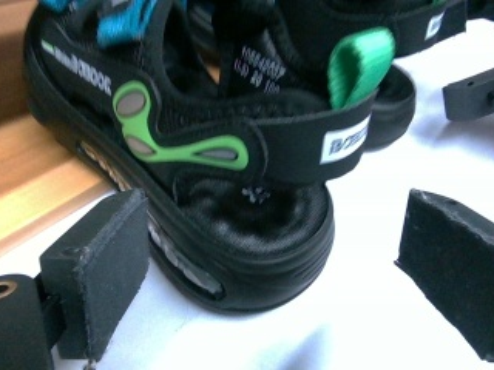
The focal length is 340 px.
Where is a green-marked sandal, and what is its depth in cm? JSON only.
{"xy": [230, 158], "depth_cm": 10.2}
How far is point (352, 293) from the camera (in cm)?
14.1
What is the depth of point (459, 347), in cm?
13.1
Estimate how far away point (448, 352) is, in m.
0.129
